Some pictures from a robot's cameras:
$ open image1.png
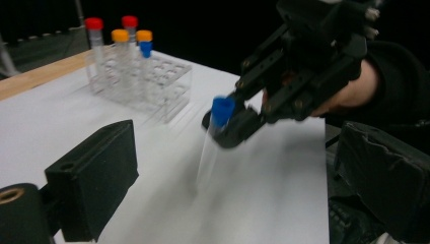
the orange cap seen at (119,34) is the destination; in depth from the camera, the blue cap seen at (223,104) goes farther
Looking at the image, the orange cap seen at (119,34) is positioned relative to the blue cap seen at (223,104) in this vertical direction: up.
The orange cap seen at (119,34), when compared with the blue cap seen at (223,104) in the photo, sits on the left.
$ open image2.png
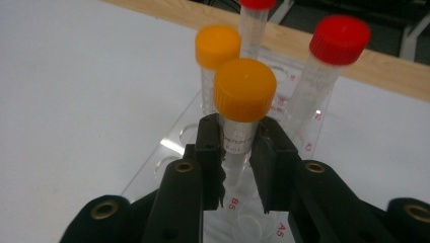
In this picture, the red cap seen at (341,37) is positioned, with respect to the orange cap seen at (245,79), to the right.
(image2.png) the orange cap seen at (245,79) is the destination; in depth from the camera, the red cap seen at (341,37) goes closer
